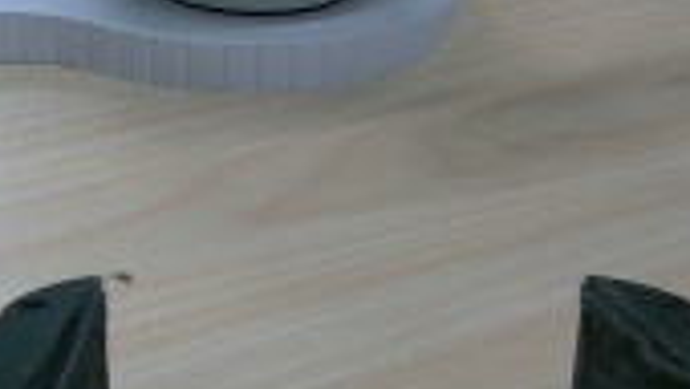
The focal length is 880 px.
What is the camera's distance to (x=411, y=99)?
0.272 metres

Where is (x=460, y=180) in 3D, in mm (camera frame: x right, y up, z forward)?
(30, 3, 238)

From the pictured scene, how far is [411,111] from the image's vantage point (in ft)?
0.873

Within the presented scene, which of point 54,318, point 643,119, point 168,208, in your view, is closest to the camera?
point 54,318

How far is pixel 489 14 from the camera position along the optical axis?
0.335 metres

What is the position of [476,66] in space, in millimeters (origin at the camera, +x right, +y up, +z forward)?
(42, 41, 297)

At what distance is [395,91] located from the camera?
276mm

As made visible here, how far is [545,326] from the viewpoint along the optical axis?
0.632 ft

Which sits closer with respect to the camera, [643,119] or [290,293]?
[290,293]

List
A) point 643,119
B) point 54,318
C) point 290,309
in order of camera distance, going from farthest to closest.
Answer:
point 643,119, point 290,309, point 54,318

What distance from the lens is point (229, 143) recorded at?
0.780 ft

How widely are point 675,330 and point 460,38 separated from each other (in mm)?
236

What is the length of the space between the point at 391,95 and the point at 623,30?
112 mm

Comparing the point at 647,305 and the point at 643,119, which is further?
the point at 643,119

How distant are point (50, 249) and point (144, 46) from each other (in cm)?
8.3

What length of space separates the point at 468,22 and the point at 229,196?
144 mm

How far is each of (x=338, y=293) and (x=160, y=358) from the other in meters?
0.043

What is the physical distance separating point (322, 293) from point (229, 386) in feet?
0.115

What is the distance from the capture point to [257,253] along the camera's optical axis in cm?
20.1

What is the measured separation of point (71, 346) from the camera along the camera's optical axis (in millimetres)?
85

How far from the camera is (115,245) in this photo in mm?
197

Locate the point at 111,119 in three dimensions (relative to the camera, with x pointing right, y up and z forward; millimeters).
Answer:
(-64, 20, 241)
